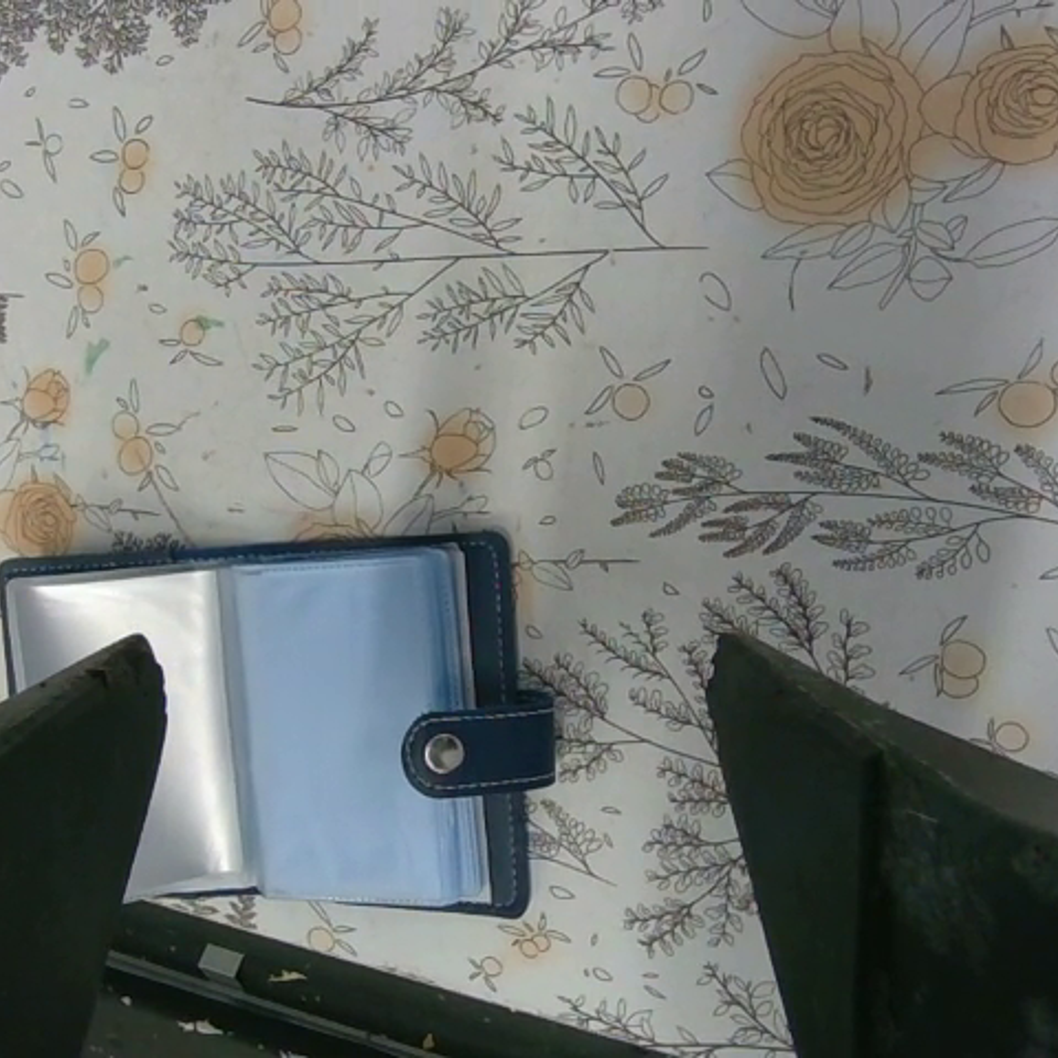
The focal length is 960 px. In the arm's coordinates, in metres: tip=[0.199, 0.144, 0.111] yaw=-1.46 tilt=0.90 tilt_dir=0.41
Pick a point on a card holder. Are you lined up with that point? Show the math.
Card holder: pixel (358, 732)
Going straight down, the gripper lands at: (581, 597)
Error right in the image ≈ -0.059 m
Error up in the image ≈ -0.038 m
Image right, in the arm's axes = (cos(yaw), sin(yaw)) = (cos(-1.46), sin(-1.46)) = (0.111, -0.994)
Image up, in the arm's axes = (-sin(yaw), cos(yaw)) = (0.994, 0.111)
Move = error right * image right + error up * image up = -0.059 * (0.111, -0.994) + (-0.038) * (0.994, 0.111) = (-0.044, 0.054) m
Goal = tip + move = (0.199, 0.144) + (-0.044, 0.054) = (0.155, 0.198) m
Distance to move = sqrt((-0.044)^2 + 0.054^2) = 0.070 m
Lined up (within 0.02 m)? 0.070 >= 0.02, so no
